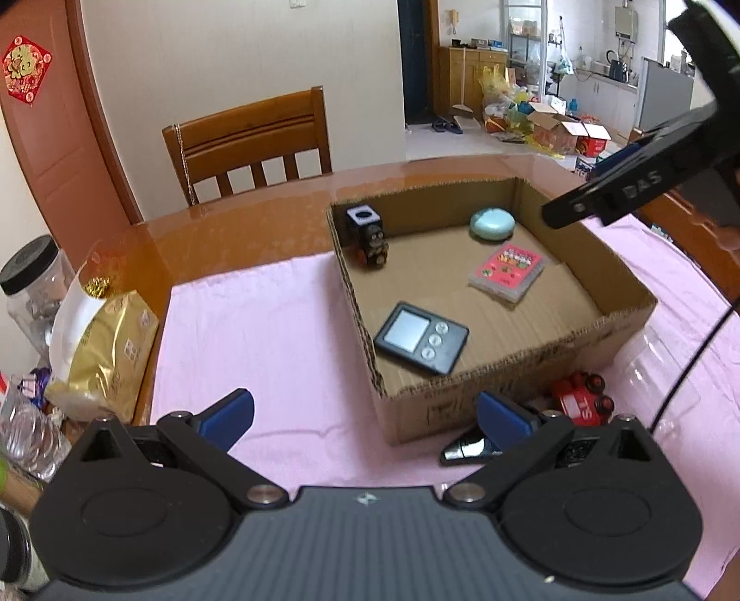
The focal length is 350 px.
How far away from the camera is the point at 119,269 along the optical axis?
1.441 feet

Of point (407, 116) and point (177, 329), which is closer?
point (177, 329)

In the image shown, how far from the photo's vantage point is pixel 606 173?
134 millimetres

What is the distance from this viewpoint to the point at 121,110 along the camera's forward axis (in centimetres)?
133.8

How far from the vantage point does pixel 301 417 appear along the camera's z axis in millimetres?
260

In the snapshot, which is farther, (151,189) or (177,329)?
(151,189)

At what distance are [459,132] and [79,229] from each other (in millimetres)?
3236

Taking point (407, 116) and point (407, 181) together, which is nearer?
point (407, 181)

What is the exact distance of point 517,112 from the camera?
2714mm

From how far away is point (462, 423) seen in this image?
240mm

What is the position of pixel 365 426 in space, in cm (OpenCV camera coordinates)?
(-0.1, 8.8, 25.1)

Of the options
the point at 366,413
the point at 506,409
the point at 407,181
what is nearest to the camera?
the point at 506,409

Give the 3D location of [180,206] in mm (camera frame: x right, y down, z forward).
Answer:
(-1187, -664, 1900)

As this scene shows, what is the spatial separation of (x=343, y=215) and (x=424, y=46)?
3.95 metres

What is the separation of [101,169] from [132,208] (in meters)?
0.35

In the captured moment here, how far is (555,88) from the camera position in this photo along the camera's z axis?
3.13 m

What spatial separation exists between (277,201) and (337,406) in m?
0.38

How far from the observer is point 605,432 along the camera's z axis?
0.08 metres

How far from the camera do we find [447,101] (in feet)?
10.38

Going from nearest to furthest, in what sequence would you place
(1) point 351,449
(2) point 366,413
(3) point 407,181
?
(1) point 351,449 → (2) point 366,413 → (3) point 407,181

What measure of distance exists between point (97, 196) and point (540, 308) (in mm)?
2064

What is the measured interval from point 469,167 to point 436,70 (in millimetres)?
3495

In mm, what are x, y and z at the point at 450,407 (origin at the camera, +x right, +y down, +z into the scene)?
(55, 63, 214)
